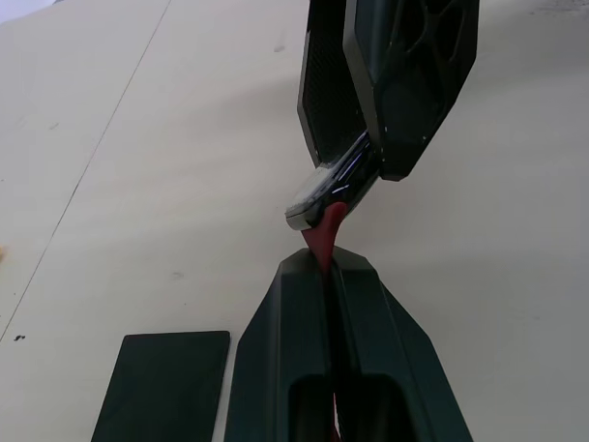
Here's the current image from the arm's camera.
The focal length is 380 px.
How far apart are the spot at pixel (395, 133) and the maroon strap at pixel (327, 232) in real space, point to point? Tell me briefly.
Answer: About 0.024 meters apart.
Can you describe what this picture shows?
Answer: Above a pale surface, dark gripper fingers at the bottom hold a red strip that meets a shiny silver and black object held by another black gripper at the top, with a flat dark item lying at the lower left.
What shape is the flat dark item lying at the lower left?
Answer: Roughly square
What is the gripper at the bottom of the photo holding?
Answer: A thin, dark red strip
